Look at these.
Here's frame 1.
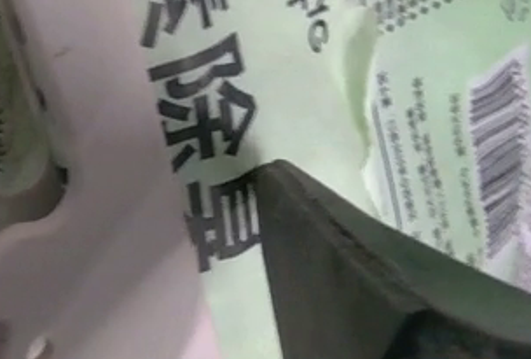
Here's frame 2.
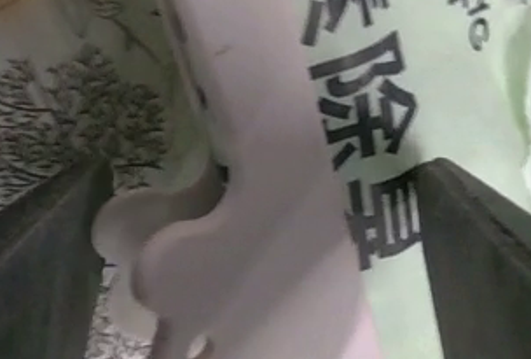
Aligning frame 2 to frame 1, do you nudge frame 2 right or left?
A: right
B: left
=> B
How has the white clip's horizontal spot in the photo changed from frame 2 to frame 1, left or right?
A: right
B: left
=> B
